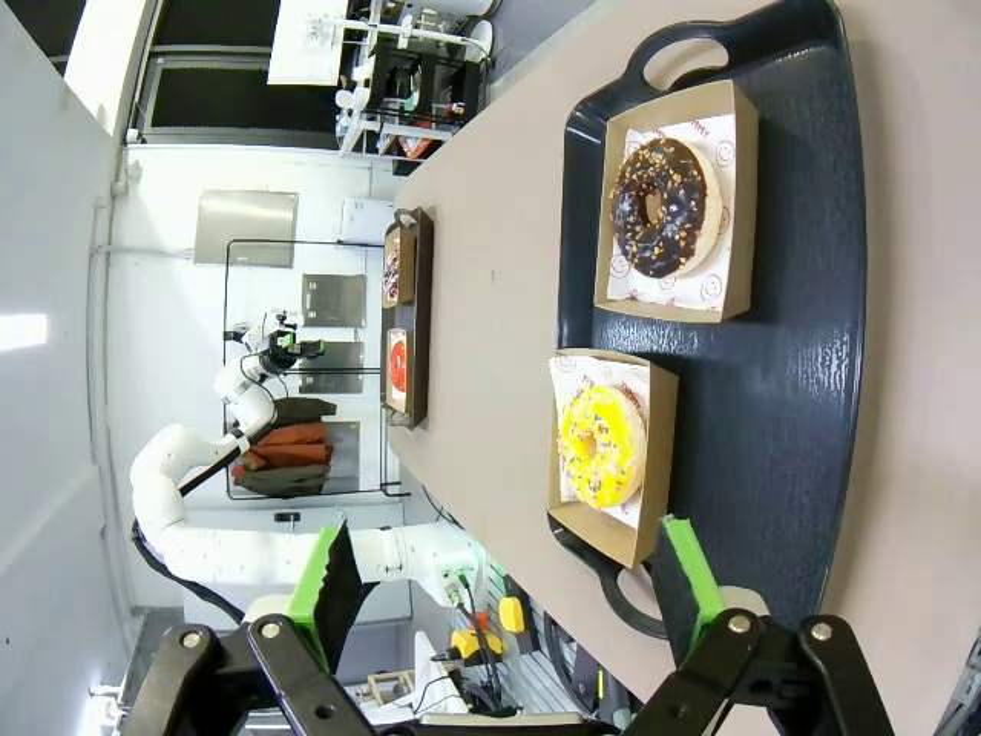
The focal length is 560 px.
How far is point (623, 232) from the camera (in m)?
0.372
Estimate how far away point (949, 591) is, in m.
0.185
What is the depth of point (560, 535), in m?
0.473
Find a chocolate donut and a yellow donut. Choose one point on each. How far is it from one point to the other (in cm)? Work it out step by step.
Chocolate donut: at (666, 241), depth ≈ 33.4 cm
Yellow donut: at (604, 436), depth ≈ 39.7 cm
Gap in the image plane ≈ 13.2 cm
Depth gap = 39.7 - 33.4 = 6.3 cm
Total distance = √(gap in the image plane² + depth gap²) = √(13.2² + 6.3²) = 14.6 cm
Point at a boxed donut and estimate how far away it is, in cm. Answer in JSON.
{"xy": [679, 175], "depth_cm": 31.6}
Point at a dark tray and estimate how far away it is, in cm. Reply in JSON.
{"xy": [768, 376], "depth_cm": 29.8}
